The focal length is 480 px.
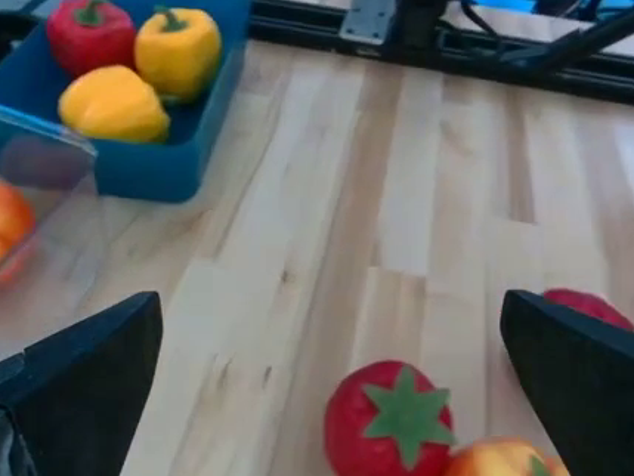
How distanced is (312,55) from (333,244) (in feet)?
0.91

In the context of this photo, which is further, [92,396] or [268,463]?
[268,463]

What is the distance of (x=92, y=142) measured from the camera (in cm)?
33.9

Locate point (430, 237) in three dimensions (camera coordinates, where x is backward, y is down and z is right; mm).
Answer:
(-391, -1, 91)

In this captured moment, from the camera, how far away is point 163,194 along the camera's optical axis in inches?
14.87

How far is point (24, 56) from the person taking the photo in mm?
407

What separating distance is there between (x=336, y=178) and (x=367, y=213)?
1.85 inches

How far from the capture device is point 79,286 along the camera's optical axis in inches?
13.01

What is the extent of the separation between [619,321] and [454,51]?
0.38 m

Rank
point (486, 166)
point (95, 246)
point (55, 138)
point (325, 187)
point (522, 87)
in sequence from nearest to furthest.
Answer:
point (55, 138)
point (95, 246)
point (325, 187)
point (486, 166)
point (522, 87)

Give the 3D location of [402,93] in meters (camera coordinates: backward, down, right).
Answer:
(-0.518, -0.155, 0.091)

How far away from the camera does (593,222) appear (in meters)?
0.42

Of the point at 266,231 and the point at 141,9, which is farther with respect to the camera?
the point at 141,9

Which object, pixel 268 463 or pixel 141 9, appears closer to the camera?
pixel 268 463

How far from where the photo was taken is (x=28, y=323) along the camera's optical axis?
12.17 inches

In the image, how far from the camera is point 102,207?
379mm

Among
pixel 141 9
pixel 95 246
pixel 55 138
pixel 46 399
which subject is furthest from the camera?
pixel 141 9

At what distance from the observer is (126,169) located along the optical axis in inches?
14.01

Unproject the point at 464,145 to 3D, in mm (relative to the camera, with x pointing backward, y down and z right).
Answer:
(-469, -89, 142)

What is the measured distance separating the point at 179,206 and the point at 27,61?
19.9cm

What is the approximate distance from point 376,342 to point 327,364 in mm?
38

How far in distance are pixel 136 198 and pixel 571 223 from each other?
0.36 m

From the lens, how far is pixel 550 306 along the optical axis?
0.10 m
